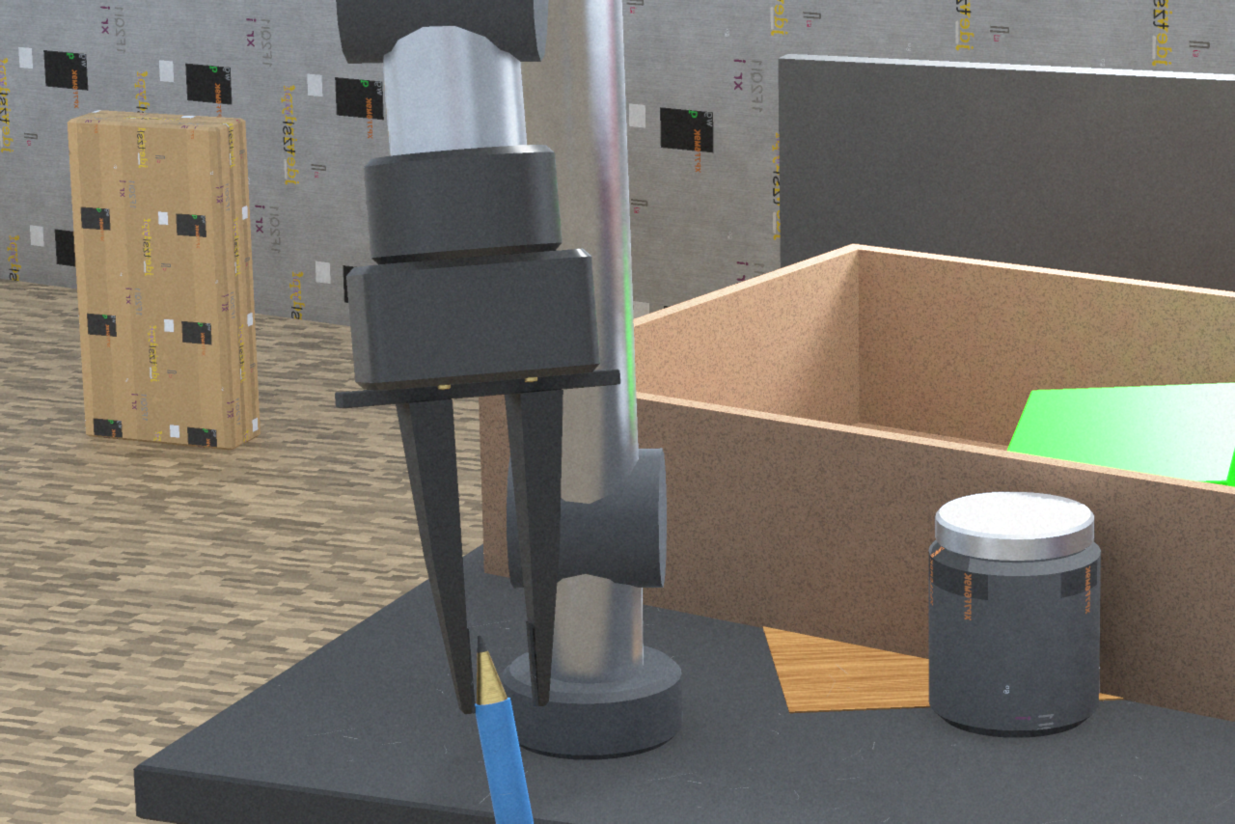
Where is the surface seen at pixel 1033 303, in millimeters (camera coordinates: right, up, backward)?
(264, 69, -2381)

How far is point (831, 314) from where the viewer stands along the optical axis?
2.434m

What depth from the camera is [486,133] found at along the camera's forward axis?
4.708ft

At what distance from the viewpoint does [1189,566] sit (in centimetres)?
190.5

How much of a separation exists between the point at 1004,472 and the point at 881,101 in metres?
0.727

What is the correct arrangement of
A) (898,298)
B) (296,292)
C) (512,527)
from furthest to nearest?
1. (296,292)
2. (898,298)
3. (512,527)

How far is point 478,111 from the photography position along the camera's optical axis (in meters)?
1.434

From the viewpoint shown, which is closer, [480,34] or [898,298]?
[480,34]

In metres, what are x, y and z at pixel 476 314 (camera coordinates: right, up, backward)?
(-0.054, 0.037, -1.433)

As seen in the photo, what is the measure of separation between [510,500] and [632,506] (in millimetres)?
60

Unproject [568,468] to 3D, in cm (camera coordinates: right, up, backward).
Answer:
(-2.4, -2.8, -184.6)

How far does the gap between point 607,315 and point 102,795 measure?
7.604 ft

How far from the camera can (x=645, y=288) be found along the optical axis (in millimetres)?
5751

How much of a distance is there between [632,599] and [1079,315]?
58.0cm

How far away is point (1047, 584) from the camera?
1.865m

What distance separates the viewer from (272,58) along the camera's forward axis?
6050 mm

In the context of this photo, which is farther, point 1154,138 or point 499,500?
point 1154,138

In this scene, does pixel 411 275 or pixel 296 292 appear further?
pixel 296 292

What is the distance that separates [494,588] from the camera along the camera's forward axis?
2.156 meters

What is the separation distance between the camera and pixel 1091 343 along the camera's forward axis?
236.3 centimetres

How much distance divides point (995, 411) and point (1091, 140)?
26.6cm

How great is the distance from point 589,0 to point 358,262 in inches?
170.37

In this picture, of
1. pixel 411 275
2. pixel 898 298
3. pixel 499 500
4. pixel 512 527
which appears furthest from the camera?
pixel 898 298
